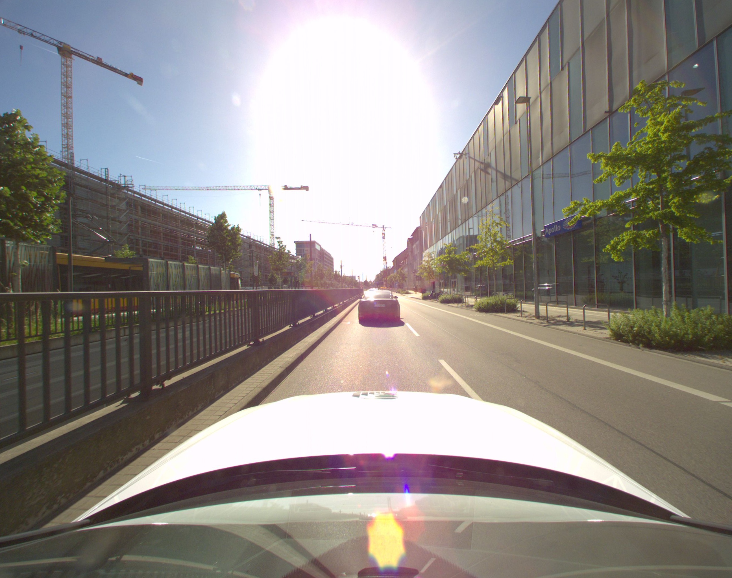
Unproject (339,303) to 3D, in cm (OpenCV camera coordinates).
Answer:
(-208, 105, 1777)

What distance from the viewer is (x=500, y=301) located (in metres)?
16.2

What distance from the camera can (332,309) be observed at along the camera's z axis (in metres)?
13.8

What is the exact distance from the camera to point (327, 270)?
5737cm

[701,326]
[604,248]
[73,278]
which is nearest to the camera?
[701,326]

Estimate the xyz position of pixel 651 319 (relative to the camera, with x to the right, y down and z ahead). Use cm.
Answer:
(702, 81, 686)

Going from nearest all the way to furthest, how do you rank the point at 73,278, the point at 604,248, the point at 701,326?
the point at 701,326
the point at 604,248
the point at 73,278

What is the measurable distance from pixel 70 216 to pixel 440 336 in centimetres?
1343

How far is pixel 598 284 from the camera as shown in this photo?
13.6 m

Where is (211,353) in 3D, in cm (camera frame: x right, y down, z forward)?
(-217, 89, 372)

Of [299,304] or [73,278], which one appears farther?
[73,278]

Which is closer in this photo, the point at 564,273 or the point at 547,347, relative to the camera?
the point at 547,347

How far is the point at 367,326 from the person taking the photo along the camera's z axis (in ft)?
37.2

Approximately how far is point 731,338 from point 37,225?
17.8 metres

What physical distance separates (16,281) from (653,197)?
18333mm

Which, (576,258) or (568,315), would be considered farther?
(576,258)

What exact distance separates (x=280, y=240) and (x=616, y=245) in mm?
24923

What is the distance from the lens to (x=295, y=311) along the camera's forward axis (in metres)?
7.57

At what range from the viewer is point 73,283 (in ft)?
31.6

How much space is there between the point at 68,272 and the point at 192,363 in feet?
33.6

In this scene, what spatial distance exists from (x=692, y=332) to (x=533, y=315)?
282 inches

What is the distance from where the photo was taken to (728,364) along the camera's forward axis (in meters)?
5.13

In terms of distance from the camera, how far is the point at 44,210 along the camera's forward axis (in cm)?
752
